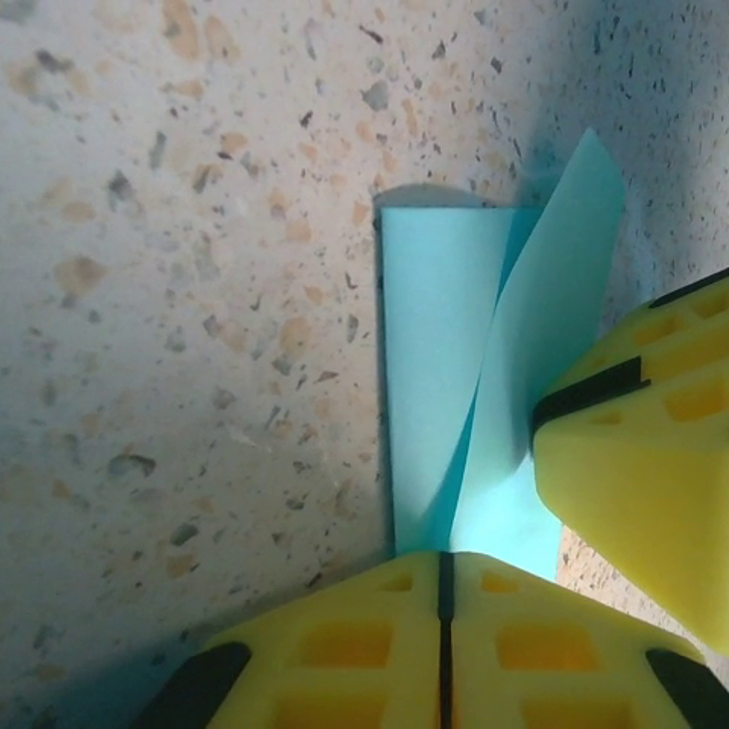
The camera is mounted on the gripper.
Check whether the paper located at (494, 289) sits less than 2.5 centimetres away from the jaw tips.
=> nope
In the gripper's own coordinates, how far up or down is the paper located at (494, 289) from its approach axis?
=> up 3.9 centimetres
